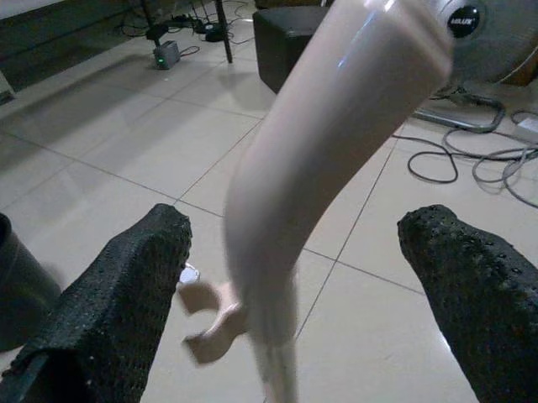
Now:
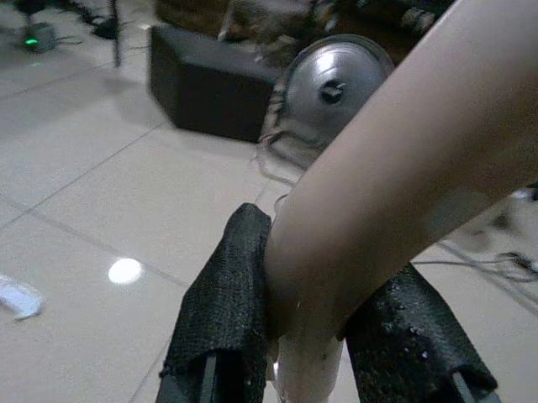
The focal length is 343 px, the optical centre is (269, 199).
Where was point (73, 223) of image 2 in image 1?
[214, 206]
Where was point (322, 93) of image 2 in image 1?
[451, 28]
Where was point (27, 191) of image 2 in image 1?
[176, 184]
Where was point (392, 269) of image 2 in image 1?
on the gripper
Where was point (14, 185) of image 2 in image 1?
[166, 180]
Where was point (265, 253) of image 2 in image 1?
on the gripper
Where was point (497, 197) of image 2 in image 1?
on the gripper
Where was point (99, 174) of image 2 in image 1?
[229, 160]
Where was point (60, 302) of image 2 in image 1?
[214, 274]
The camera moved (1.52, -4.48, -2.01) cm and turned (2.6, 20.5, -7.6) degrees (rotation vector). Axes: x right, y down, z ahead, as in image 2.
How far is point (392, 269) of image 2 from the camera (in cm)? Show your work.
Match in image 1: it moves with the camera, so can't triangulate
Estimated depth: about 6.0 cm
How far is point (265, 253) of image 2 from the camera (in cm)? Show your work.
Match in image 1: it moves with the camera, so can't triangulate
Estimated depth: about 6.9 cm
